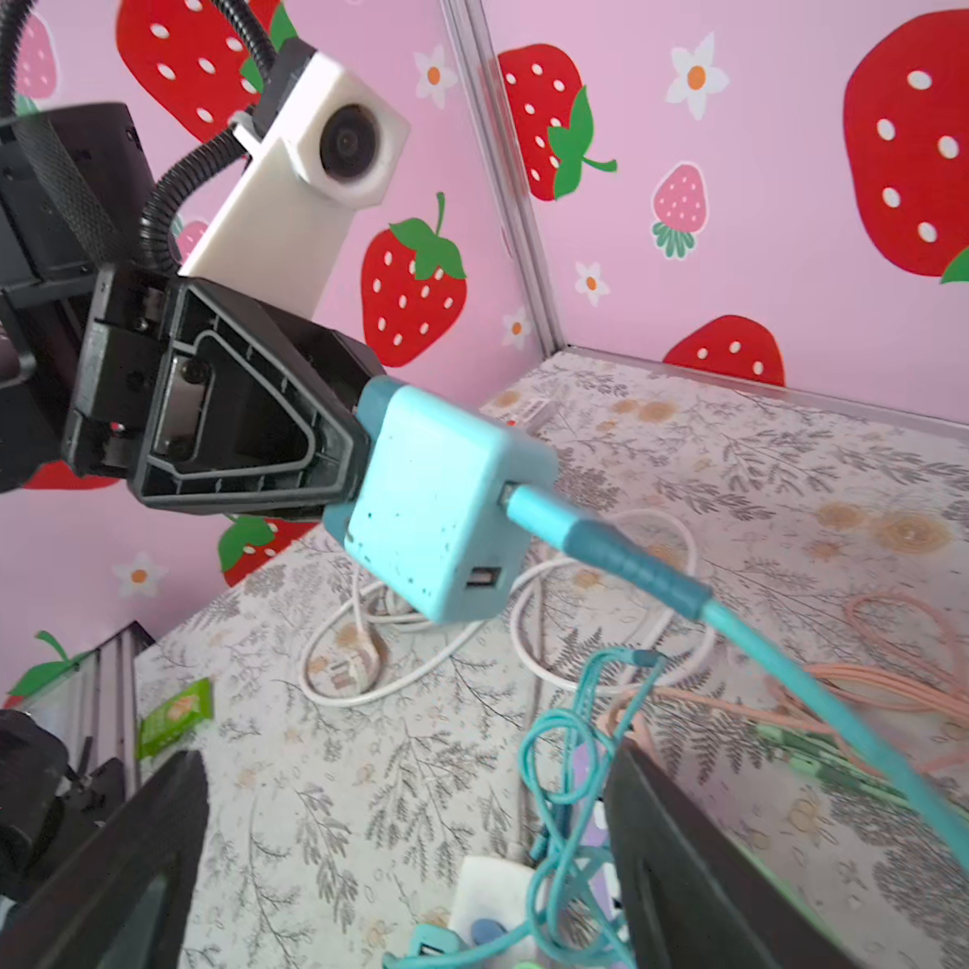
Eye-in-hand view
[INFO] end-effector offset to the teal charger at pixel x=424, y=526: right: 0.5 centimetres, up: 2.7 centimetres and forward: 3.5 centimetres
